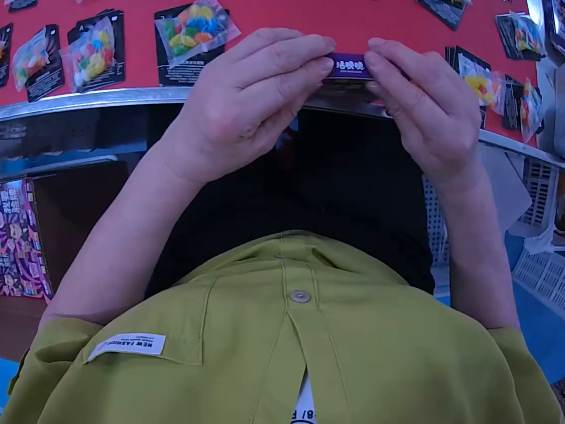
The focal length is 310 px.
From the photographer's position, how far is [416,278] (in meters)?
0.36

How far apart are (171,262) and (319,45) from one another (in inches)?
9.58

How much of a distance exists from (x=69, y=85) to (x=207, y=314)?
283mm

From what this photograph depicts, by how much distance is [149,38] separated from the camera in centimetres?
25.5

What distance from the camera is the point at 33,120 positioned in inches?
21.84

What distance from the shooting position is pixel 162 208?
8.70 inches

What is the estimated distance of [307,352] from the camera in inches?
6.23

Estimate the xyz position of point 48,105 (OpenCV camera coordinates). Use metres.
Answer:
(-0.250, -0.121, 0.249)

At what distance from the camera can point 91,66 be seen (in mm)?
246

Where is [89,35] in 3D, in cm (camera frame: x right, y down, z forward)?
(-19.8, -19.1, 23.9)

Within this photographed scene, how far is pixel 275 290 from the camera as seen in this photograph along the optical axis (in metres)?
0.20

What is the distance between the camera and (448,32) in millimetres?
268

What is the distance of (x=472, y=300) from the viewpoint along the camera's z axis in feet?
0.83

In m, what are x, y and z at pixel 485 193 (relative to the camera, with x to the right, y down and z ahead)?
(0.177, -0.018, 0.226)

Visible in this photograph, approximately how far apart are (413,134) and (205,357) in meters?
0.20
